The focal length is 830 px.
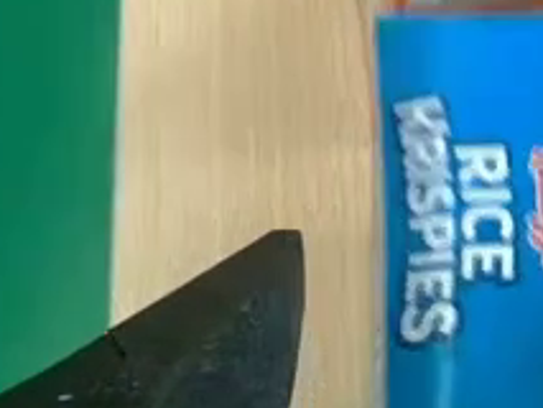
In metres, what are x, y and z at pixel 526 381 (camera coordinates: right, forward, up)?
(0.032, 0.102, -0.022)

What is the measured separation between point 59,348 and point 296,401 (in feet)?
0.62

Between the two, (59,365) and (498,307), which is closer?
(59,365)

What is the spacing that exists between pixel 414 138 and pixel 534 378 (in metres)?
0.04

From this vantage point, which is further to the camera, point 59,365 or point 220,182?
point 220,182

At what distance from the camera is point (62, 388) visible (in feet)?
0.23

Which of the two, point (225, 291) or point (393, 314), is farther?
point (393, 314)

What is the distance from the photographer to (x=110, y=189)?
25.1 centimetres

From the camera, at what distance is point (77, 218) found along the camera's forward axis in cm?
40.5

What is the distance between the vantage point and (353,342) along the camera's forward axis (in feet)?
0.75

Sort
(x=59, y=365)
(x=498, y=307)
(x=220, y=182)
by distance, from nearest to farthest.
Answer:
(x=59, y=365)
(x=498, y=307)
(x=220, y=182)

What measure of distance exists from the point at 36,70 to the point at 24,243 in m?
0.09

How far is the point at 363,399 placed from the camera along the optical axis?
8.78 inches

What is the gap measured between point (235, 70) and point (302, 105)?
0.02 m

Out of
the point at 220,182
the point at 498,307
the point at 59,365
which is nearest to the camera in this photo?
the point at 59,365

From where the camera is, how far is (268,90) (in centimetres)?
25.4

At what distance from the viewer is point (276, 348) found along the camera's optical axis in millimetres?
94

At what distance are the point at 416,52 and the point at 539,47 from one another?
0.02 m

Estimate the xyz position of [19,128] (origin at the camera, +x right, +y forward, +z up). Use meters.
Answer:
(-0.116, 0.422, 0.037)

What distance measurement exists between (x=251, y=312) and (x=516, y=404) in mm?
39

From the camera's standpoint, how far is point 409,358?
0.11 m

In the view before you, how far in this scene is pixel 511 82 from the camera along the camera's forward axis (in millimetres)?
114

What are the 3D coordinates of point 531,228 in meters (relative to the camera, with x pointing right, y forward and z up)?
(0.035, 0.107, -0.003)
